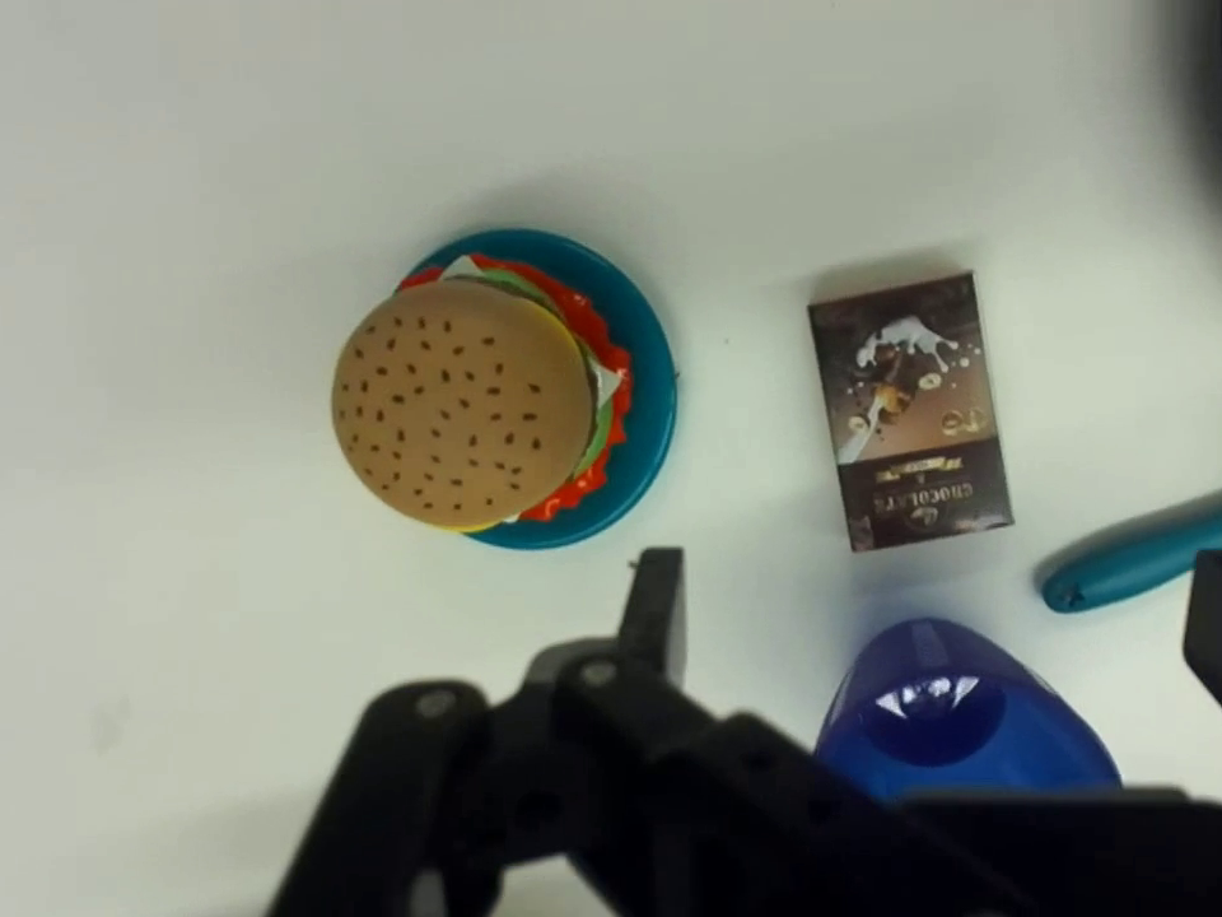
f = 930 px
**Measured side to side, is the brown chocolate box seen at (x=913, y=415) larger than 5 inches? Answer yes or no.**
No

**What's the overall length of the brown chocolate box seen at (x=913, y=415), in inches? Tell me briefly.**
Approximately 2.9 inches.

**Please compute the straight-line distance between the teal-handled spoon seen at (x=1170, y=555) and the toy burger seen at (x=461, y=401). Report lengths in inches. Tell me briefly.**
Best guess: 8.1 inches.

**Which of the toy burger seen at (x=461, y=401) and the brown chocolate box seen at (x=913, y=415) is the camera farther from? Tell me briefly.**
The brown chocolate box sits farther back.

